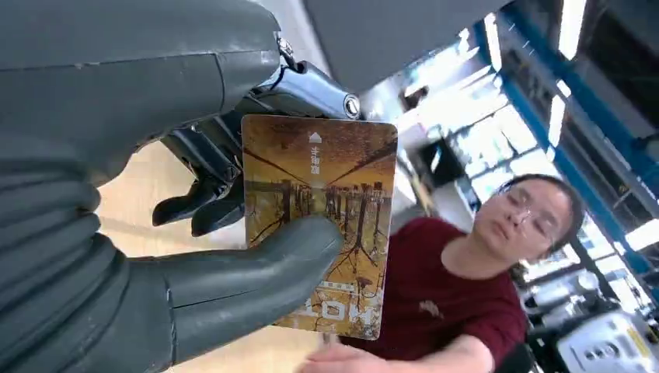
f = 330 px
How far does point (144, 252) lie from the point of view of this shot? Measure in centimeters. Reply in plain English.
The depth of point (144, 252) is 37.5 cm.
